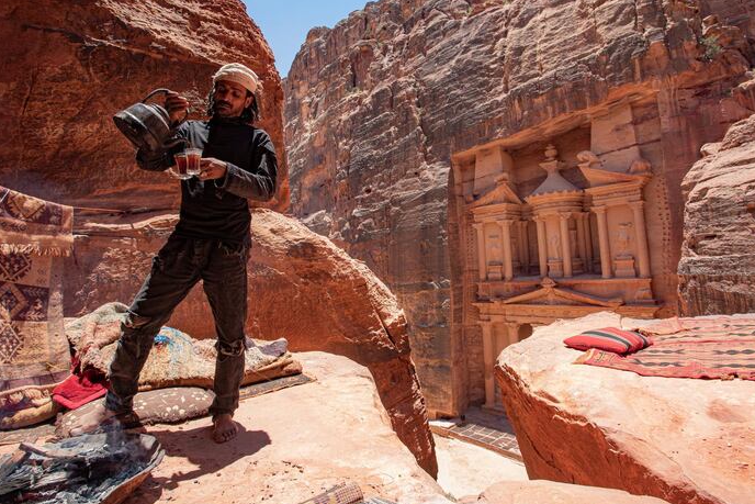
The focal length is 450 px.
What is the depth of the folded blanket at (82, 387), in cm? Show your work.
Opposite edges: (52, 400), (105, 376)
True size ≈ 34.6 cm
Apparent size = √((105 - 52)² + (400 - 376)²) = 58 px
Depth = focal length × true size / apparent size = 450 × 34.6 / 58 = 268.4 cm
